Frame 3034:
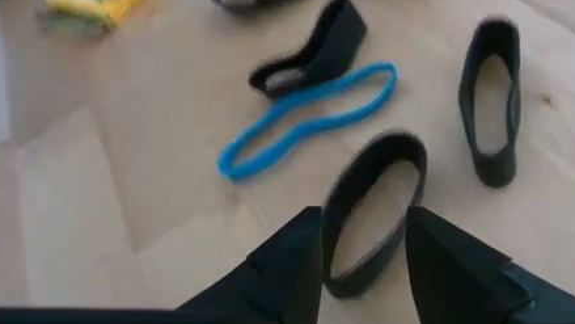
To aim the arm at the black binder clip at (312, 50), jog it 0.015 meters left and 0.035 meters up.
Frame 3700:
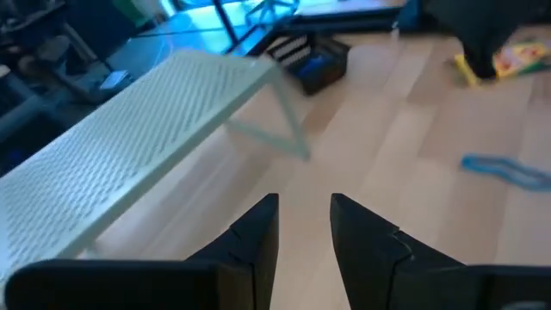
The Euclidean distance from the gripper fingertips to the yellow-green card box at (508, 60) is 0.445 meters.
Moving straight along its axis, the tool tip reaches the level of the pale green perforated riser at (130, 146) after 0.182 meters.
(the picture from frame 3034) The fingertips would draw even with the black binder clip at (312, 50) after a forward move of 0.082 meters.
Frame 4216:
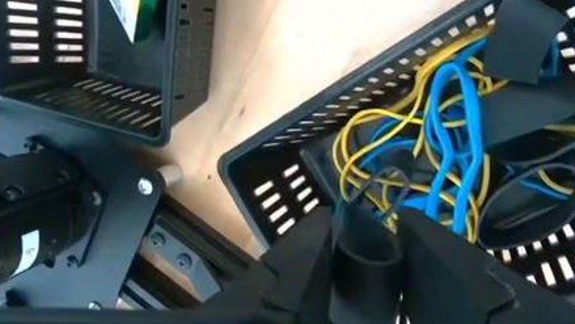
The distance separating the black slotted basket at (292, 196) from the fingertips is 0.105 meters.
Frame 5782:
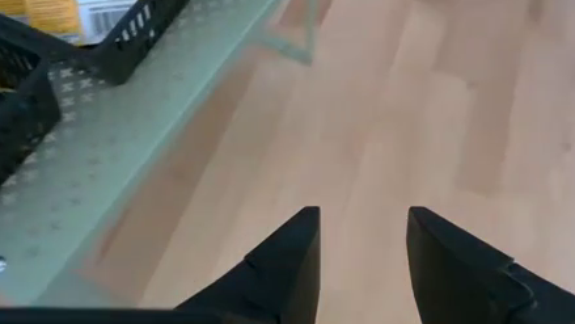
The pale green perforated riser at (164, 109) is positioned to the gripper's left.
